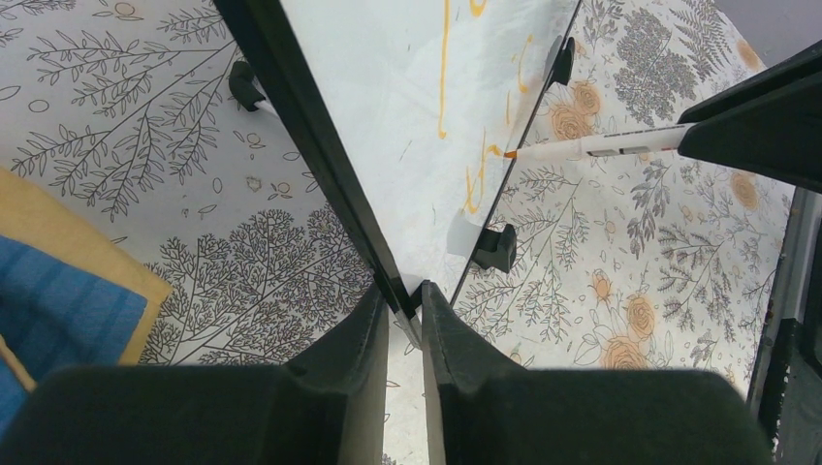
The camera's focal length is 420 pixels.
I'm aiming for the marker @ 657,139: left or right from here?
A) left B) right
B)
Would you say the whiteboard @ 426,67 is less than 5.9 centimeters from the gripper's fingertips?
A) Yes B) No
B)
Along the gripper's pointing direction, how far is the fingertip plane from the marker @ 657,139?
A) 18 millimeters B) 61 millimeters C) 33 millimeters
B)
